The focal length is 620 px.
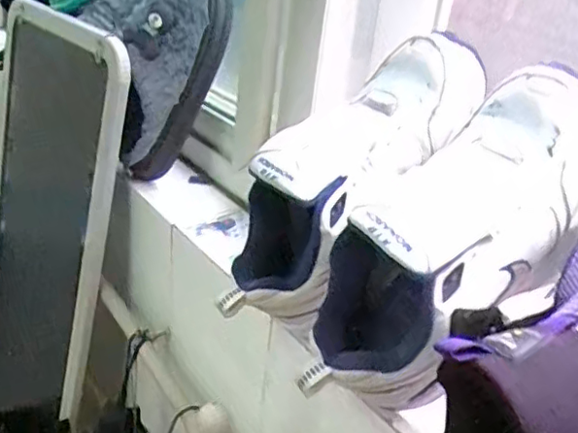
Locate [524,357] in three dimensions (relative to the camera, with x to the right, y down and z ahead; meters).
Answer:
(0.117, 0.070, 0.314)

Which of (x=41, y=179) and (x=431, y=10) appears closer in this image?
(x=431, y=10)

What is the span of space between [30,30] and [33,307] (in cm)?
98.5

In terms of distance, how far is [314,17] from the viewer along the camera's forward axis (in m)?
0.620

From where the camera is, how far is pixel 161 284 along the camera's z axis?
0.785 metres

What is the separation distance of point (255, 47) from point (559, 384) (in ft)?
1.536

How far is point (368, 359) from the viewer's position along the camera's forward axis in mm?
415

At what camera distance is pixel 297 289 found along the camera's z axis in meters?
0.485

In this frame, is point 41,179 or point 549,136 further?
point 41,179

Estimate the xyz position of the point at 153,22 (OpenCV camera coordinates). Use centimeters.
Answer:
(-14.4, -20.7, 66.0)

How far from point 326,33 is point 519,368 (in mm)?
405

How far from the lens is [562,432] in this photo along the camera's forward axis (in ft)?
1.007

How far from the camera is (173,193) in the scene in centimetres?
79.6

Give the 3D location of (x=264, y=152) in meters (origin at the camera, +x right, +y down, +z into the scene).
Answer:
(-0.018, -0.048, 0.468)

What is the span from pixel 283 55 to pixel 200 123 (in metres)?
0.161

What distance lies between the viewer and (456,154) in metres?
0.427

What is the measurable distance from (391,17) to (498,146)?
23.5 centimetres

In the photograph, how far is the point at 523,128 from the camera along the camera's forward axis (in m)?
0.416

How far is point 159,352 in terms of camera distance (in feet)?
2.638

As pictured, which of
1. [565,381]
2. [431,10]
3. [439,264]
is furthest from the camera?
[431,10]

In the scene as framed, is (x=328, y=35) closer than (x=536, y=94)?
No

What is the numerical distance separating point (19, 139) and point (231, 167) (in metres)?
0.482

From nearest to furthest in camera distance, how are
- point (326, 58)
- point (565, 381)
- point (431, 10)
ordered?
point (565, 381)
point (431, 10)
point (326, 58)
